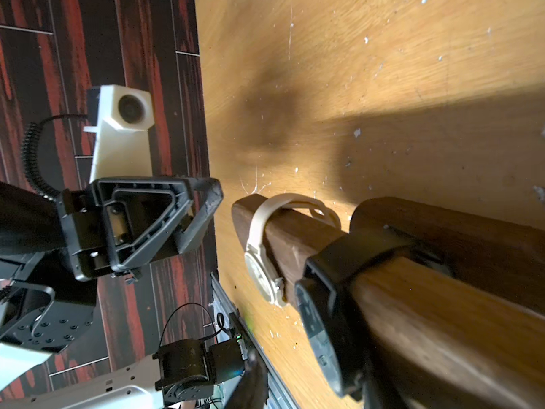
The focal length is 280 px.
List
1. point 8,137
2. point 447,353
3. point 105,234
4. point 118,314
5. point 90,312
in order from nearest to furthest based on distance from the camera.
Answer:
point 447,353 → point 105,234 → point 90,312 → point 8,137 → point 118,314

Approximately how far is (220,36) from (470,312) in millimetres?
536

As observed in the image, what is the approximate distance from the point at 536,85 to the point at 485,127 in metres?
0.023

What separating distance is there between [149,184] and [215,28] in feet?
1.321

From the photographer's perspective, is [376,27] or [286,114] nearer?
[376,27]

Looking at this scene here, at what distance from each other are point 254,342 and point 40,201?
1.198ft

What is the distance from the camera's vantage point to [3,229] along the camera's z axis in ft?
0.796

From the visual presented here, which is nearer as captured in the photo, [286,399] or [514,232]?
[514,232]

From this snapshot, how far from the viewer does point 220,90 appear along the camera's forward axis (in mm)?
533

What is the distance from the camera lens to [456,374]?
5.5 cm

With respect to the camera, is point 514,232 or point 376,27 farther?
point 376,27

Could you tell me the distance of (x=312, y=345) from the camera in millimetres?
95

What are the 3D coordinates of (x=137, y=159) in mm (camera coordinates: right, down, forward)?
(-110, -35, 254)

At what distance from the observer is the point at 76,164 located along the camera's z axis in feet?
2.212

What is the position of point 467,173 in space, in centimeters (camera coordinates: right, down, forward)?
(9.7, -1.4, 12.9)

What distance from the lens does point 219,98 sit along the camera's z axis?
0.539 m

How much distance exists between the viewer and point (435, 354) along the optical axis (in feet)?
0.193

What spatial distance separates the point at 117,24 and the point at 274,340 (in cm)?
69.2

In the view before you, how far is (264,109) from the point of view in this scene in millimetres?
358

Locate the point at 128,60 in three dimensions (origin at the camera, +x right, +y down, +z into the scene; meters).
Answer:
(-0.314, -0.298, 0.685)

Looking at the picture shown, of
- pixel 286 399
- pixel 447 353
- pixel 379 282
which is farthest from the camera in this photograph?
pixel 286 399

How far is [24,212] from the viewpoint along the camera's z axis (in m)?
0.251

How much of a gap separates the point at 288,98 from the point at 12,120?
624 millimetres
